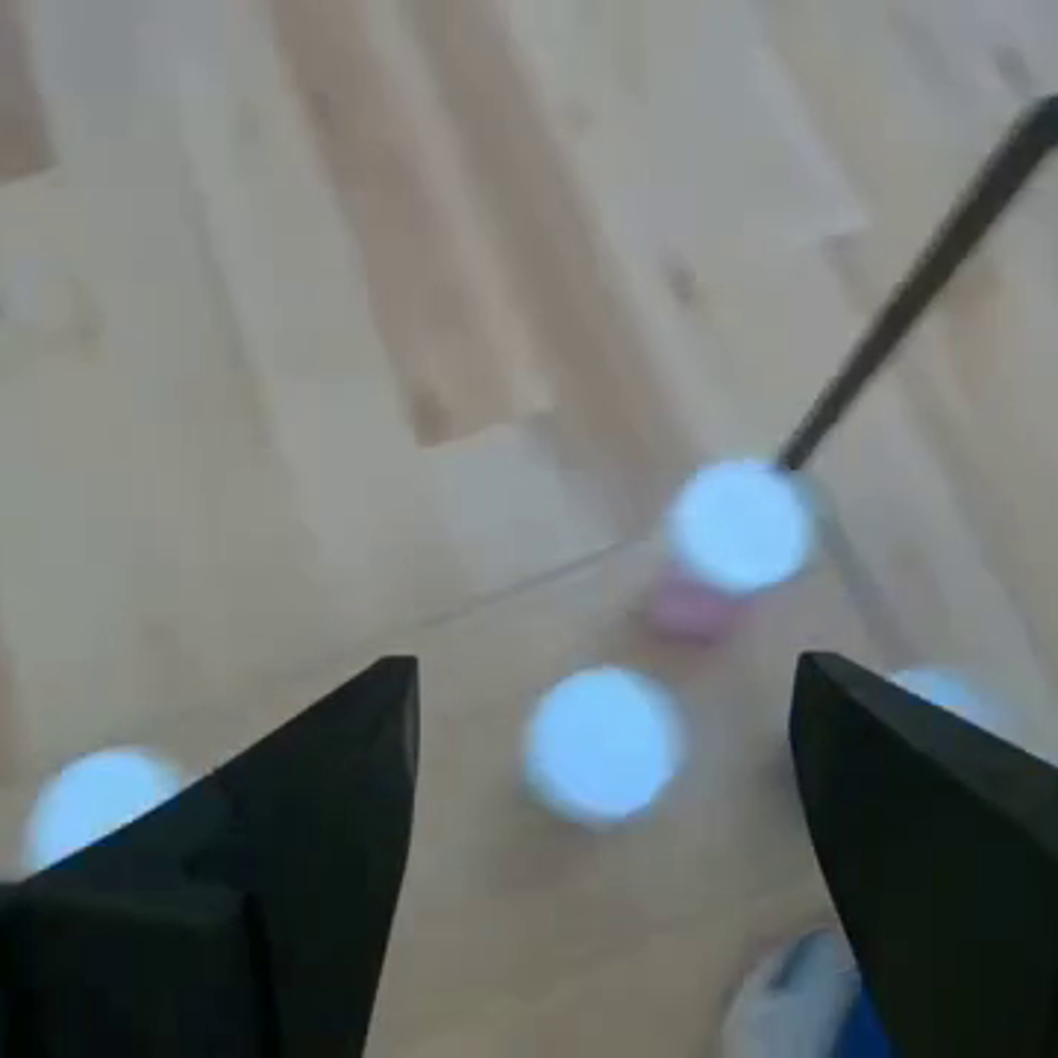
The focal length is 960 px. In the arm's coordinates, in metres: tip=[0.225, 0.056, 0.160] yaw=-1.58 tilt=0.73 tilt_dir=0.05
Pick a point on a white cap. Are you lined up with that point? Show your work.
White cap: pixel (603, 730)
Going straight down, the gripper lands at: (605, 769)
Error right in the image ≈ 0.000 m
Error up in the image ≈ 0.007 m
Image right, in the arm's axes = (cos(yaw), sin(yaw)) = (cos(-1.58), sin(-1.58)) = (-0.009, -1.000)
Image up, in the arm's axes = (-sin(yaw), cos(yaw)) = (1.000, -0.009)
Move = error right · image right + error up · image up = 0.000 · (-0.009, -1.000) + 0.007 · (1.000, -0.009) = (0.007, 0.000) m
Goal = tip + move = (0.225, 0.056) + (0.007, 0.000) = (0.232, 0.056) m
Length of the move = √(0.007² + 0.000²) = 0.007 m
Lined up (within 0.02 m)? 0.007 < 0.02, so yes
